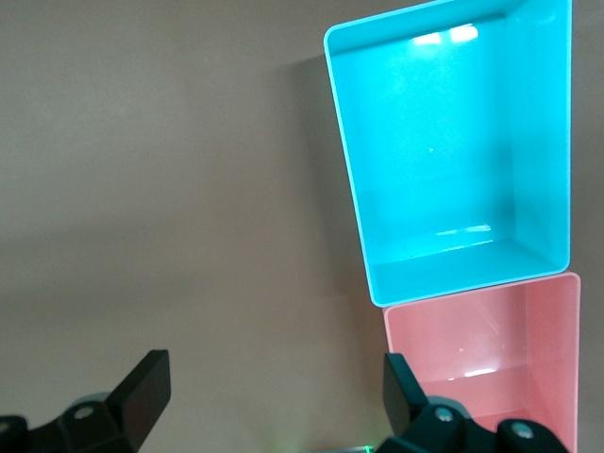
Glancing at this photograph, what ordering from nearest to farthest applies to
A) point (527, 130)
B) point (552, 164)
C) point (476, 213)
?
point (552, 164), point (527, 130), point (476, 213)

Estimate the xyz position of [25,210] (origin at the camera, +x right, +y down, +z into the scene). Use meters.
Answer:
(-0.404, -0.025, 0.525)

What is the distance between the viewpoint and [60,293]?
56.5 cm

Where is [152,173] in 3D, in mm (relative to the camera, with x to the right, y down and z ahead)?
(-212, -77, 508)

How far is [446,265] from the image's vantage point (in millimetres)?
506

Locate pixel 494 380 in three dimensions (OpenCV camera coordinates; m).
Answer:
(0.321, 0.257, 0.609)

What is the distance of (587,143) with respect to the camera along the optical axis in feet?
1.615

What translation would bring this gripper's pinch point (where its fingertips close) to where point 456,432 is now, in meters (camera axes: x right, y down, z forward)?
(0.052, -0.005, -0.066)

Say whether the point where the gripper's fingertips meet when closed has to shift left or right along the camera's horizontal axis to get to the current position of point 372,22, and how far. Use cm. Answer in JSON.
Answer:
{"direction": "right", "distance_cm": 7.8}

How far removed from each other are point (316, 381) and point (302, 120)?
16.65 inches

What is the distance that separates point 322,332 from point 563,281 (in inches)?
13.50

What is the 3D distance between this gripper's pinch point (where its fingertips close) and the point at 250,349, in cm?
46.0

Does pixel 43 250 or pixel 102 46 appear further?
pixel 43 250

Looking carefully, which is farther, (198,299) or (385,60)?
(198,299)

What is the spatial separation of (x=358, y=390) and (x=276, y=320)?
192mm

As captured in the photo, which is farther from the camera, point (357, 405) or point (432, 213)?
point (357, 405)

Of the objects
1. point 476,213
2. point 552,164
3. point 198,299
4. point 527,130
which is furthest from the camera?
point 198,299

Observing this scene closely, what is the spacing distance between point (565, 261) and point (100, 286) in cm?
64.5

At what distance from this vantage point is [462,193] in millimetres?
515

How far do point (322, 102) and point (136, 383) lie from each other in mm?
426

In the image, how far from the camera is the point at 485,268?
0.477 metres

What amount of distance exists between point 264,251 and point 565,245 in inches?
15.27

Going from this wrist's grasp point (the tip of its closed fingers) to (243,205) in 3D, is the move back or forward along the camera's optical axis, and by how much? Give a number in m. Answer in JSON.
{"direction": "forward", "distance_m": 0.358}

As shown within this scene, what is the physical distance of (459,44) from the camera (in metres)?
0.457

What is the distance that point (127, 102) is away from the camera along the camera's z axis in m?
0.480

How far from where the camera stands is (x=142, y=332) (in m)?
0.586

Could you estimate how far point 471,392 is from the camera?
2.021 ft
